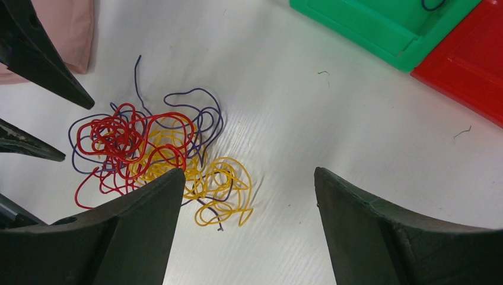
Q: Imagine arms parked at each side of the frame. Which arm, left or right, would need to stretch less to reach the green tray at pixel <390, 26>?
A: Right
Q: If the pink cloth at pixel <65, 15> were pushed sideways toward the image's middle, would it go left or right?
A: Right
